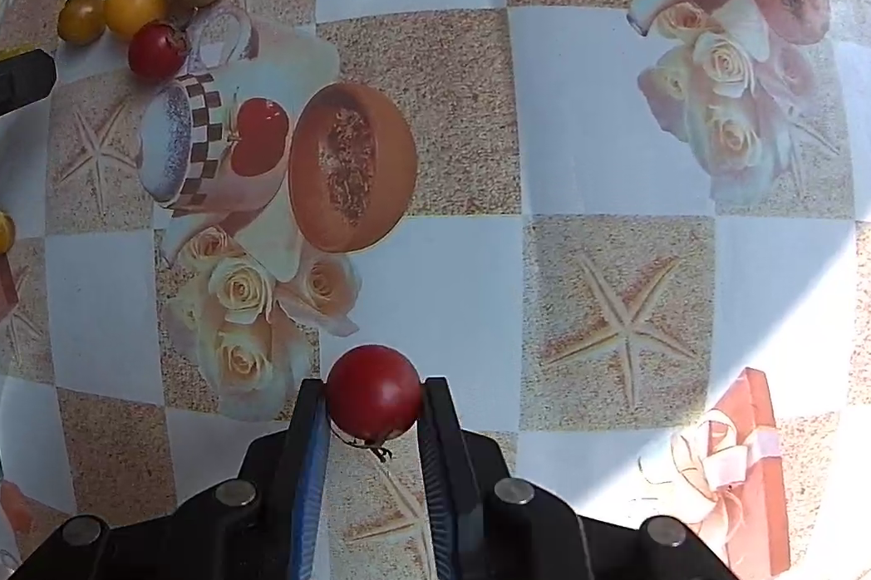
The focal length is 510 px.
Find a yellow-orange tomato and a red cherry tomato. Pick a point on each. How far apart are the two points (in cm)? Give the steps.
Yellow-orange tomato: at (131, 2), depth ≈ 15.1 cm
Red cherry tomato: at (371, 391), depth ≈ 10.7 cm
Offset in the image plane ≈ 14.9 cm
Depth offset = 15.1 − 10.7 = 4.4 cm
Straight-line distance = √(offset in the image plane² + depth offset²) = √(14.9² + 4.4²) = 15.5 cm
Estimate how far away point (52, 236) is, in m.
0.188
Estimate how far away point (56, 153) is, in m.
0.186
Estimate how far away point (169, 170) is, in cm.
17.2
